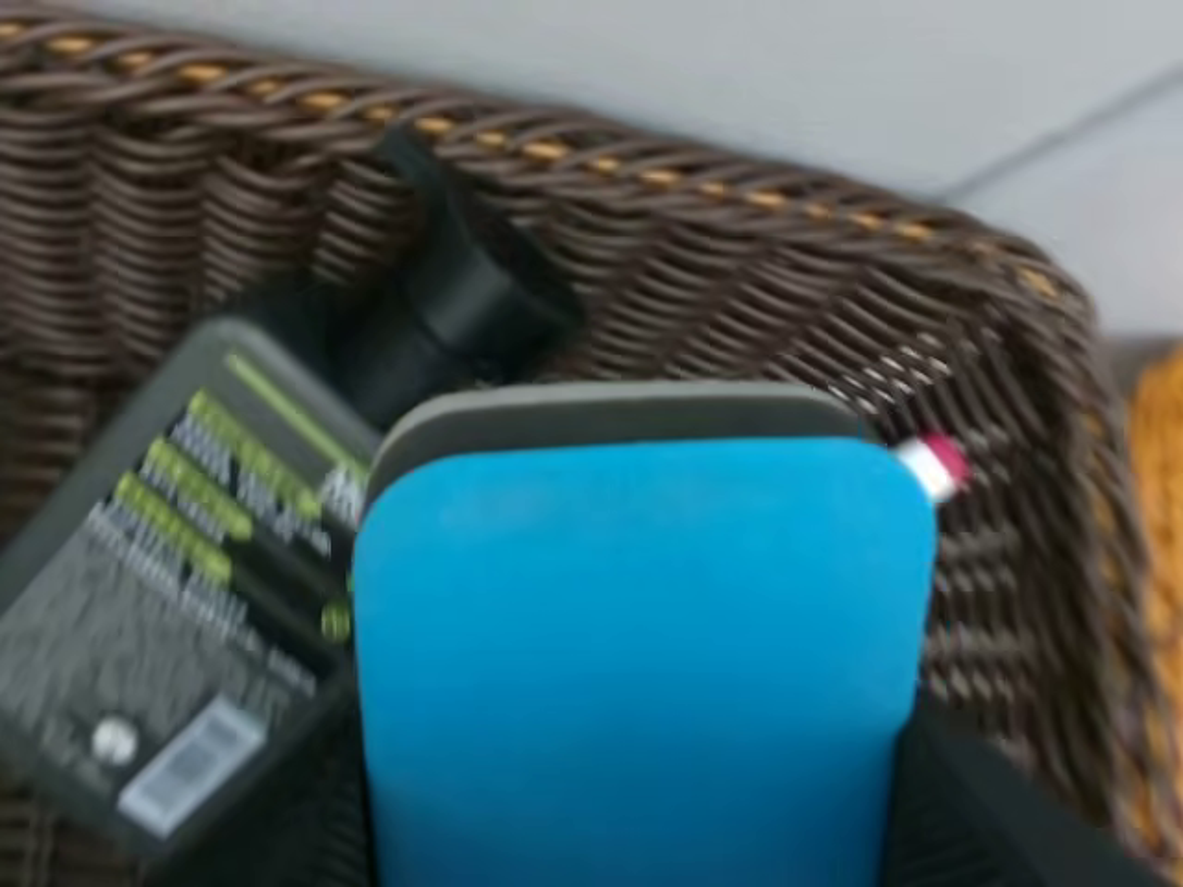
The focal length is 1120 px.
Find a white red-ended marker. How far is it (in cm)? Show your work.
Position in the image: (934, 468)
Edge pixels: (917, 437), (959, 491)
Size in pixels = sqrt((959 - 917)**2 + (491 - 437)**2) = 68 px
Actual size ~ 1.6 cm
Depth = focal length * actual size / size in pixels = 1120 * 1.6 / 68 = 26.4 cm
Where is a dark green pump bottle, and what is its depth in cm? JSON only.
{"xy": [176, 594], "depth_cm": 18.5}
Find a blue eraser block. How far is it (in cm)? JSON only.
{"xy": [638, 645], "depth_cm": 10.2}
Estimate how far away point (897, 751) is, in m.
0.12
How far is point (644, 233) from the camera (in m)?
0.22
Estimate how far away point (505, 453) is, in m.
0.10
